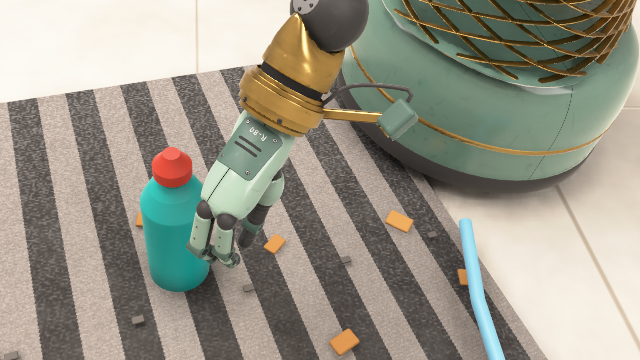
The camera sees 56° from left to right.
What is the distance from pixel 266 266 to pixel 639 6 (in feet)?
3.339

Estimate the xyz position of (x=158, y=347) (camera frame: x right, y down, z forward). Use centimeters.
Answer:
(-16.4, 17.0, 60.6)

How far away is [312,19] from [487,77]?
342 mm

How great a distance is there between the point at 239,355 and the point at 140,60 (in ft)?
1.666

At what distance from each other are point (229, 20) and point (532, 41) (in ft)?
1.680

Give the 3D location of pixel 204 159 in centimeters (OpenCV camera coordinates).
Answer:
(-15.1, -2.7, 78.2)

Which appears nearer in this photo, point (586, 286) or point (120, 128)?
point (586, 286)

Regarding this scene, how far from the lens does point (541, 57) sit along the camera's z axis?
702mm

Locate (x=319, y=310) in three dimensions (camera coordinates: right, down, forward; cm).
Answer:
(-0.1, 14.4, 65.8)

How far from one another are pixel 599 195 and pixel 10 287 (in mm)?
763

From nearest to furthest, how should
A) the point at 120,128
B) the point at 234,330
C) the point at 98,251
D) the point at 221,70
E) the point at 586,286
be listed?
the point at 234,330, the point at 98,251, the point at 586,286, the point at 120,128, the point at 221,70

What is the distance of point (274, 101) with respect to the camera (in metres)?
0.408

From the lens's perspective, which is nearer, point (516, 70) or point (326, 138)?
point (516, 70)

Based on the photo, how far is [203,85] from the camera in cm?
87.8

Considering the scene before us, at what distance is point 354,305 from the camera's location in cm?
66.9

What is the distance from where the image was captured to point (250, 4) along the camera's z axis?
105.1 cm

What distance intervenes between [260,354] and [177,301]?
108 mm

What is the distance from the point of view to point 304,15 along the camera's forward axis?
0.403 meters

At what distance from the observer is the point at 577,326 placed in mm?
701

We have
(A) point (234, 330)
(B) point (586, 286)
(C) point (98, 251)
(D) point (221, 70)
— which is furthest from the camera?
(D) point (221, 70)

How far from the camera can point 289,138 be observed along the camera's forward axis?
0.436 meters

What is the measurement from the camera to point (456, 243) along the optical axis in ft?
2.449

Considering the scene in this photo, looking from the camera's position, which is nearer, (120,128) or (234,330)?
(234,330)
